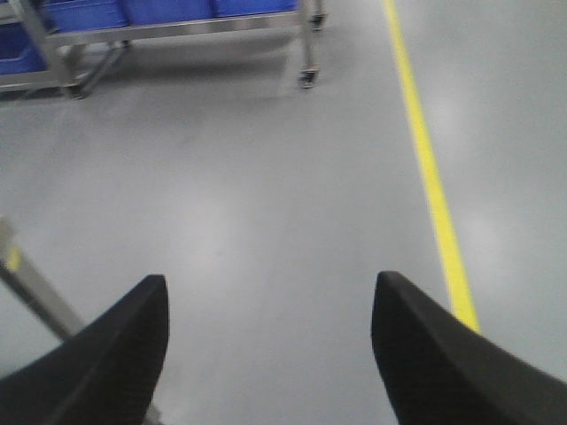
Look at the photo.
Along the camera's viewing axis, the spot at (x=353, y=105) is 214 centimetres out.
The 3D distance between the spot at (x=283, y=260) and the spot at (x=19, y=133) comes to 176 centimetres.
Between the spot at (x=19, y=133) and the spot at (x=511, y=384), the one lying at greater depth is the spot at (x=19, y=133).
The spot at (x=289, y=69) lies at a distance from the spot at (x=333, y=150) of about 84 centimetres.
